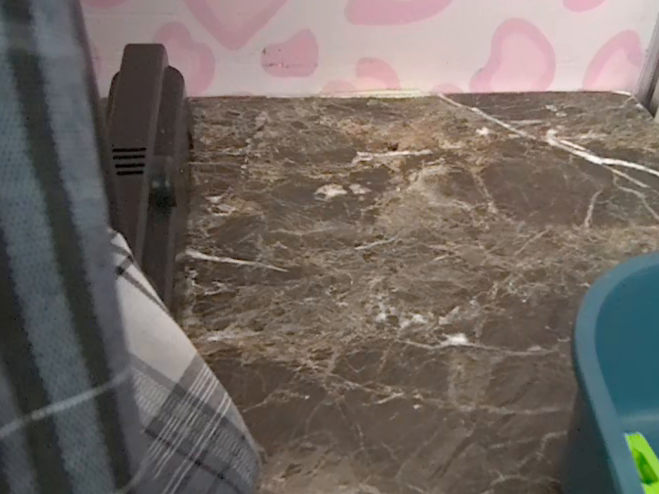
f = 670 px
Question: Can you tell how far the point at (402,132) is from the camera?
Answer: about 39.5 cm

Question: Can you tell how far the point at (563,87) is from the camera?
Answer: about 47.7 cm

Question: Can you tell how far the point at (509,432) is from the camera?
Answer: about 23.3 cm

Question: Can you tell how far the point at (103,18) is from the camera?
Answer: about 42.6 cm

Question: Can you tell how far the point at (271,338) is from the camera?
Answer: about 26.8 cm

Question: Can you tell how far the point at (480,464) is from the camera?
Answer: about 22.4 cm

